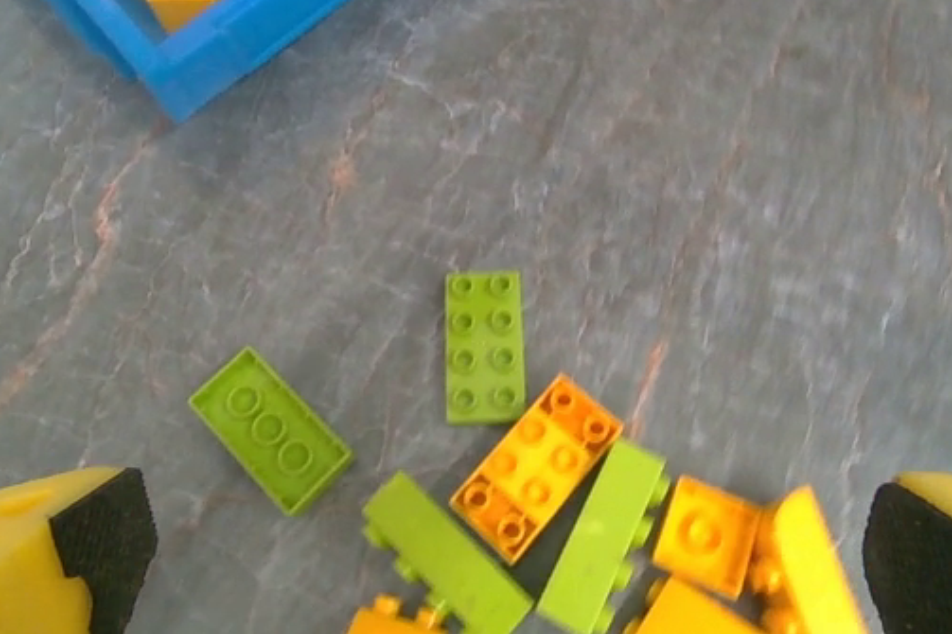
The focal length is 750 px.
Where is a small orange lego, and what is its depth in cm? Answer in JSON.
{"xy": [705, 545], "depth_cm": 26.9}
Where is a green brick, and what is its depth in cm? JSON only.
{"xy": [292, 455], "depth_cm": 28.8}
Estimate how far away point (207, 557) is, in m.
0.28
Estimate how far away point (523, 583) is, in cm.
27.1
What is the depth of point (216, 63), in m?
0.34
